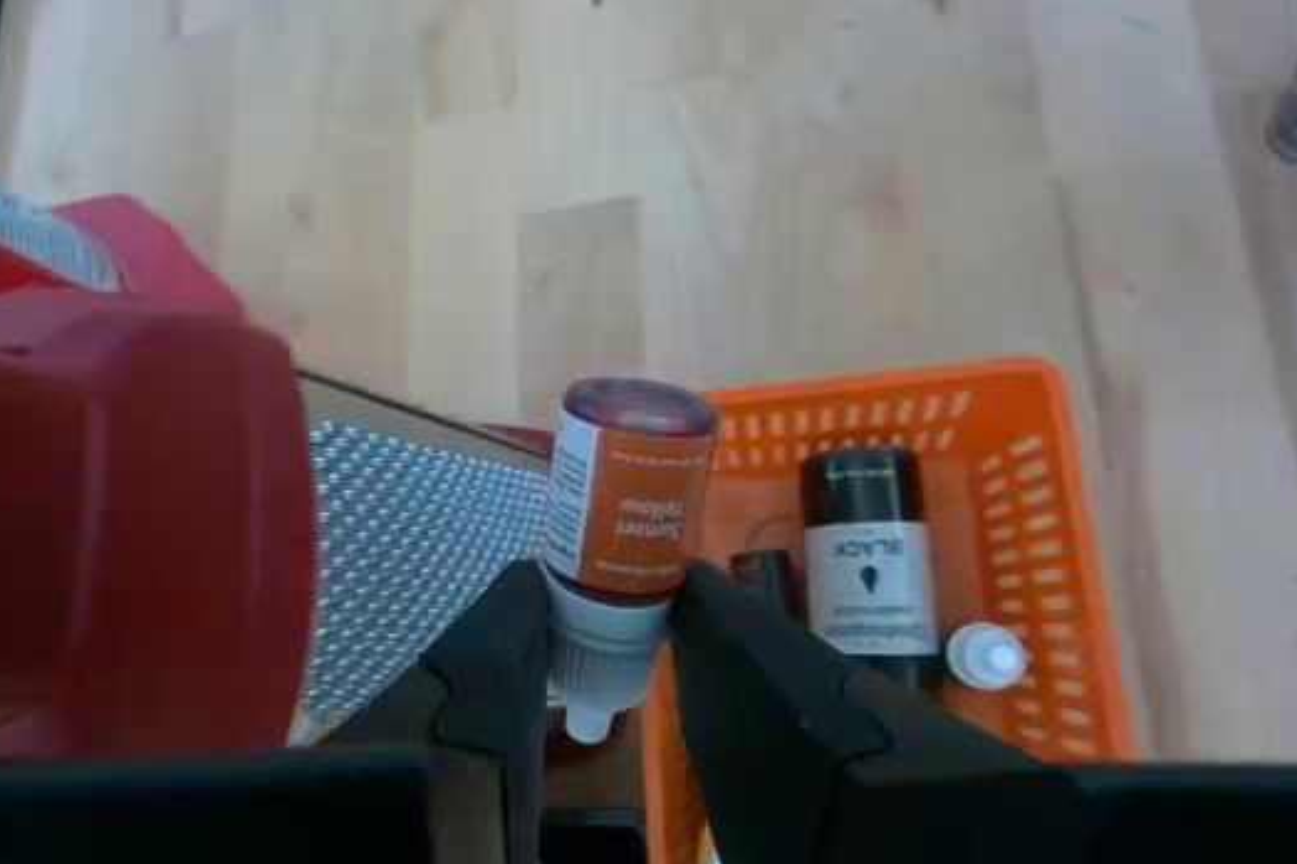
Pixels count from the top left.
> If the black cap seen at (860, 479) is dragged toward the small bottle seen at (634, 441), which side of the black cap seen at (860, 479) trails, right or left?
Right.
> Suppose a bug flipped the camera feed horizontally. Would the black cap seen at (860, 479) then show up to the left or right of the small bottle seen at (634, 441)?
Left.
